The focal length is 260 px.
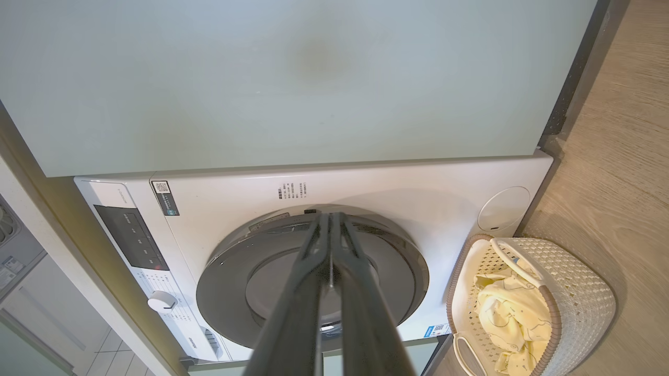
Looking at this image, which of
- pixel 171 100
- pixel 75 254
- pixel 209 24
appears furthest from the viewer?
pixel 75 254

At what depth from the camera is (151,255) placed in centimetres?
46.0

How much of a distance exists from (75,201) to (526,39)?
0.722m

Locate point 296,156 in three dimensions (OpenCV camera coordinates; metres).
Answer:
(-0.056, -0.048, 0.386)

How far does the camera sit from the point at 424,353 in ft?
2.720

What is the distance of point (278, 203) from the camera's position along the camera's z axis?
0.429m

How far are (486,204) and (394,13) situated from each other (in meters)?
0.381

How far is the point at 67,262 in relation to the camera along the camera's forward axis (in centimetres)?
42.3

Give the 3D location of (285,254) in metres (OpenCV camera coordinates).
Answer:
(-0.090, 0.123, 0.479)

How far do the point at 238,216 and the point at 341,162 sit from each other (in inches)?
7.71

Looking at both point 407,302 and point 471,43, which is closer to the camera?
point 471,43

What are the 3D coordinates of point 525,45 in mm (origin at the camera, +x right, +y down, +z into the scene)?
(266, -199, 342)

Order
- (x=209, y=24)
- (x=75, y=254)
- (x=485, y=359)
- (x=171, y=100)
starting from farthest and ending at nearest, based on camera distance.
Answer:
(x=485, y=359), (x=75, y=254), (x=171, y=100), (x=209, y=24)

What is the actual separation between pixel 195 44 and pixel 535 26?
0.441m

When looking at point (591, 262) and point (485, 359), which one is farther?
point (485, 359)

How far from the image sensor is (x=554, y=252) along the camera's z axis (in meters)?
0.448

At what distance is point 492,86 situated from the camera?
36.7 centimetres

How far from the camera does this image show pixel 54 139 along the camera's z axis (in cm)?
32.5

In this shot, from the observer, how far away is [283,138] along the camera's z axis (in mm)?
369

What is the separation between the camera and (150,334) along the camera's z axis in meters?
0.615

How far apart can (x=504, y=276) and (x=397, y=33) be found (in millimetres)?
492

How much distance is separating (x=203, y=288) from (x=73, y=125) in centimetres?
32.2
